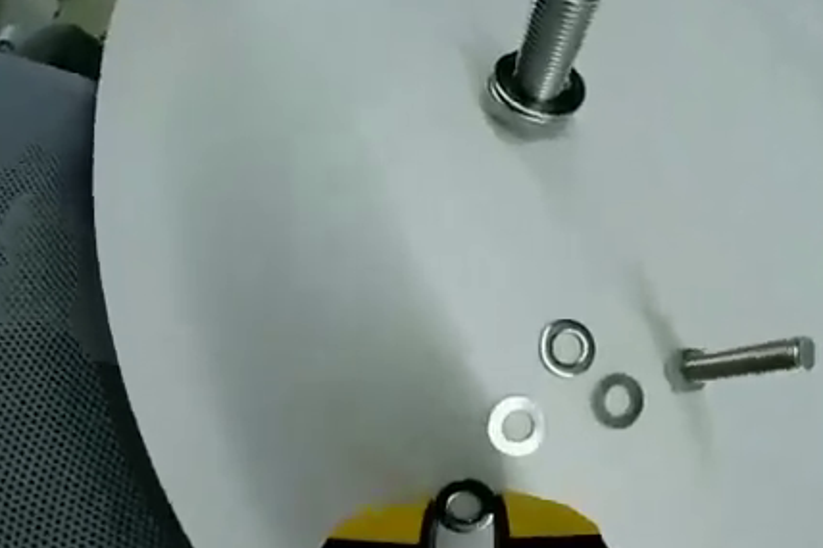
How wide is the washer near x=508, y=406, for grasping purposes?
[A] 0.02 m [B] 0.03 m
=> A
